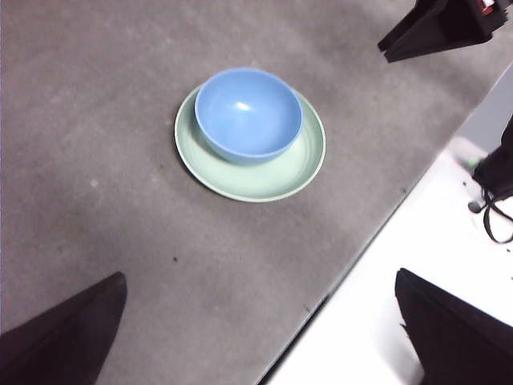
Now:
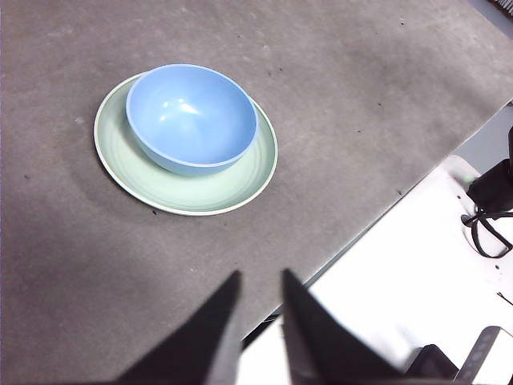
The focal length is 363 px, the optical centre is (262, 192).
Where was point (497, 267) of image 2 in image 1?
[508, 251]
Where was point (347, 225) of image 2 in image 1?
[355, 235]
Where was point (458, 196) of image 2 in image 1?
[464, 183]
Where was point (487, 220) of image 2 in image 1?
[496, 204]
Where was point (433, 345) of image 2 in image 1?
hidden
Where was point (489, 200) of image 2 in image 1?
[495, 183]
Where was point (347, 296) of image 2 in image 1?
[362, 306]
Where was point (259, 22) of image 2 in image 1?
[244, 36]
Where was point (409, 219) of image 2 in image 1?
[416, 217]
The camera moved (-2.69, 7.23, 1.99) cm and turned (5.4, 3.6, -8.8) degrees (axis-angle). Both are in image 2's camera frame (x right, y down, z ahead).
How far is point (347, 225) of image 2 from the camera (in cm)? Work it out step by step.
In image 1: (355, 235)
Lens distortion: small
Corrected for the turn = (355, 235) rotated by (-5.4, -3.6, 8.8) degrees = (322, 281)
Shift in y = 281 - 225 = 56 px
Pixels from centre = 281 - 192 = 89 px
Depth = (focal length · move down - pixels from centre · move ahead) / shift = (363 · 7.23 - 89 · 1.99) / 56 = (2624.49 - 177.11) / 56 = 2447.38 / 56 = 43.7 cm
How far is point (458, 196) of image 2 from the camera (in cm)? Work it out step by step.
In image 1: (464, 183)
Lens distortion: small
Corrected for the turn = (464, 183) rotated by (-5.4, -3.6, 8.8) degrees = (433, 245)
Shift in y = 245 - 196 = 49 px
Pixels from centre = 245 - 192 = 53 px
Depth = (focal length · move down - pixels from centre · move ahead) / shift = (363 · 7.23 - 53 · 1.99) / 49 = (2624.49 - 105.47) / 49 = 2519.02 / 49 = 51.4 cm
